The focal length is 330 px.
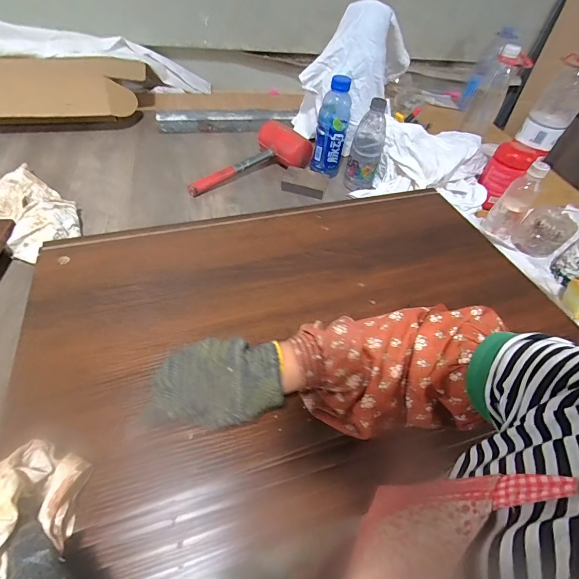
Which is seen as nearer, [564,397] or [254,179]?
[564,397]

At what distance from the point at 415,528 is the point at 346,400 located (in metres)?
0.12

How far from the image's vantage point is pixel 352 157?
70.7 centimetres

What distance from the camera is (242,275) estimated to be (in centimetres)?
46.4

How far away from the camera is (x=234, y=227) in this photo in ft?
1.72

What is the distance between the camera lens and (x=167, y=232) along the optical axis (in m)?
0.50

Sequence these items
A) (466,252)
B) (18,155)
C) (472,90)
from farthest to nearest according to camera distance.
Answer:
(472,90)
(18,155)
(466,252)

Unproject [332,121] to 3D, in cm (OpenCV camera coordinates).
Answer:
(9.1, -35.8, 70.8)

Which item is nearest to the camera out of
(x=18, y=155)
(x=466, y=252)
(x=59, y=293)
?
(x=59, y=293)

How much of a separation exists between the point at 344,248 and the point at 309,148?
38.0 cm

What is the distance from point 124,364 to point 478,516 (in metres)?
0.35

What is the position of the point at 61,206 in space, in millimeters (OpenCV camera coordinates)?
(-404, -148, 588)

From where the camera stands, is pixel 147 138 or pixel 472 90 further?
pixel 472 90

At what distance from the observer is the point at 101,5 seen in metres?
1.02

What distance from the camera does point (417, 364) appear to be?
1.046ft

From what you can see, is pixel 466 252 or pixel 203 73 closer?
pixel 466 252

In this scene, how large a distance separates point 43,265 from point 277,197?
0.44m

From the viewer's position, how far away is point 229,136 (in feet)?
2.89

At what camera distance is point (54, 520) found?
0.26m

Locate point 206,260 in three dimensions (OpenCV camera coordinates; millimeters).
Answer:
(-118, -41, 470)

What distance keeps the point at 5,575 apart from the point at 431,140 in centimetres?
87.1

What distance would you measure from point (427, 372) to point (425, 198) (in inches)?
15.89

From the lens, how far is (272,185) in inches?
29.20
